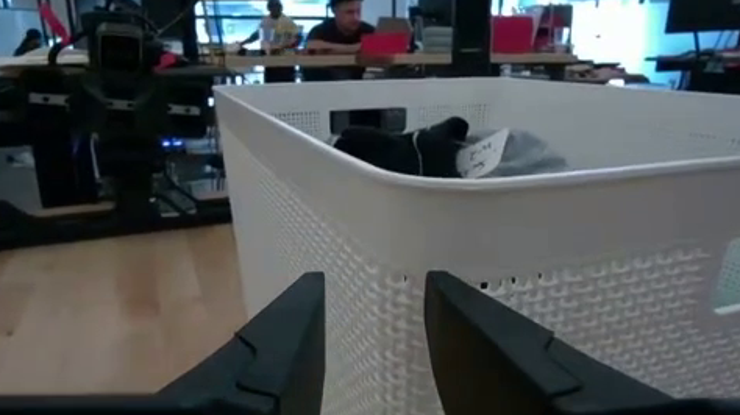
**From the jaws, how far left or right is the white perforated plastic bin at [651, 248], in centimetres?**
right 7.8

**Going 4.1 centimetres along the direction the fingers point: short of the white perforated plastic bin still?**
Nope

